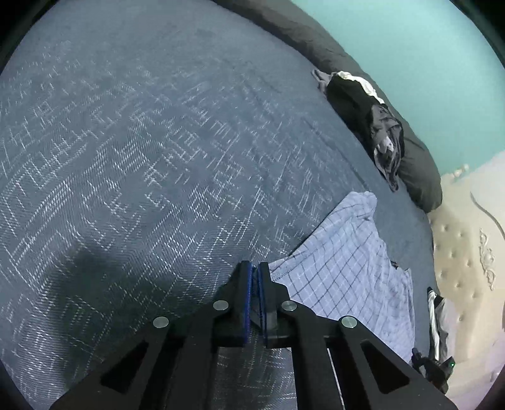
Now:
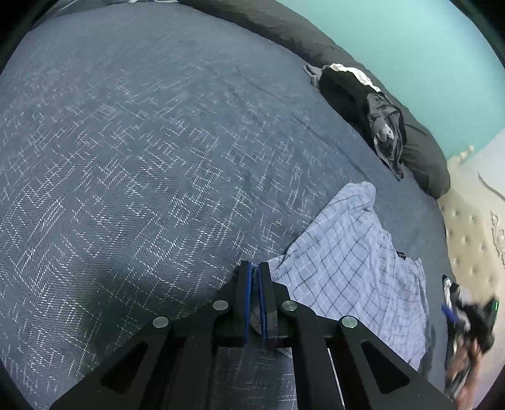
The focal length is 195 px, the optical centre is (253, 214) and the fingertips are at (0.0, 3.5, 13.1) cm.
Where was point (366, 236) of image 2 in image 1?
[366, 243]
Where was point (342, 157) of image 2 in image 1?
[346, 165]
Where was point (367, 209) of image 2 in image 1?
[367, 218]
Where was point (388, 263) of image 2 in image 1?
[383, 270]
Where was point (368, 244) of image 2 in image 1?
[367, 252]
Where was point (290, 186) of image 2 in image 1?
[302, 190]
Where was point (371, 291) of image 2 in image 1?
[367, 296]
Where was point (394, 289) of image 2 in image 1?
[386, 296]
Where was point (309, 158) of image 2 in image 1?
[318, 163]
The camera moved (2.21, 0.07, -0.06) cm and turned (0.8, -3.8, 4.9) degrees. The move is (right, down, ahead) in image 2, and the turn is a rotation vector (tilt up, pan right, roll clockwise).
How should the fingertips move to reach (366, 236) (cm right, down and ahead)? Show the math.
Same point in image 1: (366, 243)
Lens distortion: too large to triangulate
Depth: about 21.0 cm
Right of the camera: about 13.9 cm
Down from the camera: about 2.6 cm
From the fingertips = (right, down, depth) - fingertips = (13.9, 2.6, 21.0) - (0.0, 3.5, 13.1) = (13.9, -0.9, 7.9) cm
If I closed now, would that point be between the fingertips? no
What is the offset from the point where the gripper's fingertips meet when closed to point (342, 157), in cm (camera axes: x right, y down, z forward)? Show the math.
Same point in image 1: (346, 165)
Lens distortion: large, but it mostly cancels out here
With the camera's turn undone = (346, 165) rotated by (-0.8, 3.8, -4.9) degrees = (357, 158)
Shift in x = 357 - 342 = 15 px
Pixels from centre = 357 - 253 = 104 px
Depth = (focal length * move right - pixels from centre * move ahead) / shift = (195 * 2.21 - 104 * (-0.06)) / 15 = (430.95 - (-6.24)) / 15 = 437.19 / 15 = 29.1 cm
Right of the camera: about 14.9 cm
Down from the camera: about -9.6 cm
From the fingertips = (right, down, depth) - fingertips = (14.9, -9.6, 29.1) - (0.0, 3.5, 13.1) = (14.9, -13.1, 16.0) cm
If I closed now, would that point be between the fingertips? no
